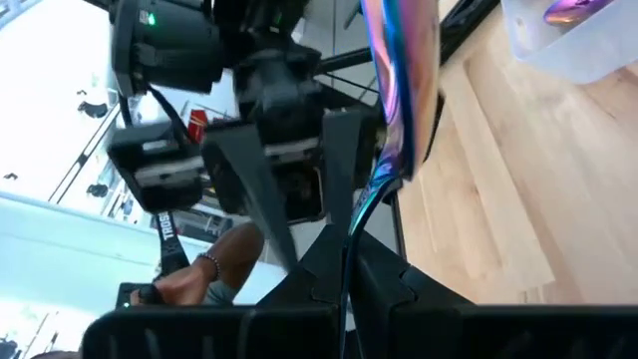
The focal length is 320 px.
Kindly provide the distance between the surface at 529,79 and the surface at 65,75. (Unit: inches) Roughly is fine.
143
Kindly provide the distance between the surface at 558,294 and the surface at 498,143. (Unit: inches) Roughly is fine.
8
Kindly provide the distance between the surface at 556,42 and the surface at 104,293. (Unit: inches) Roughly is fine.
102
What is the distance between the camera and the surface at 498,143? (Unit: inches) Roughly is fine.
17
Which has more distance from the camera: the surface at 558,294 or the surface at 65,75?
surface at 65,75
What's the camera's distance to the surface at 556,42? (Unit: inches) Roughly is fine.
12
